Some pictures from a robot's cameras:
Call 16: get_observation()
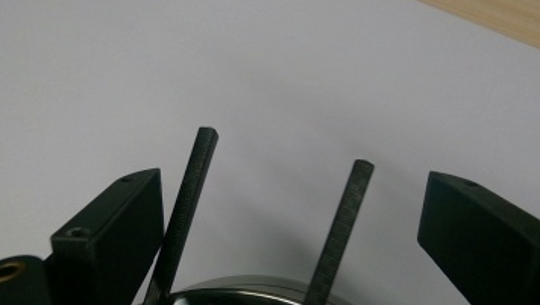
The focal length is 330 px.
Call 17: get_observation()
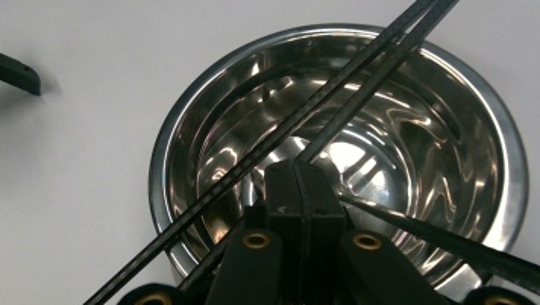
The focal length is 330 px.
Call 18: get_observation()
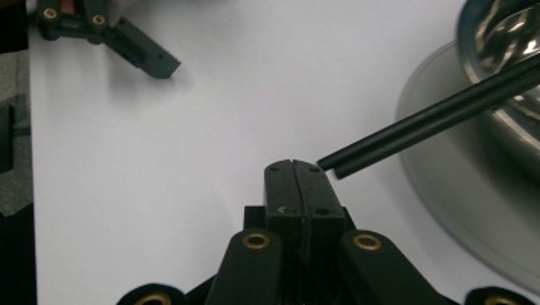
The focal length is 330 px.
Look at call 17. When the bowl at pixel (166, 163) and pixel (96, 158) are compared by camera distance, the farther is pixel (96, 158).
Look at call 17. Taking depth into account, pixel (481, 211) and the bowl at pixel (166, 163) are 11.7 centimeters apart.
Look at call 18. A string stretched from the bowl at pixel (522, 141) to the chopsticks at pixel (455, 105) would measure 3.5 centimeters.
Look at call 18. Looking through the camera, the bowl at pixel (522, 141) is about 10.9 centimeters away.
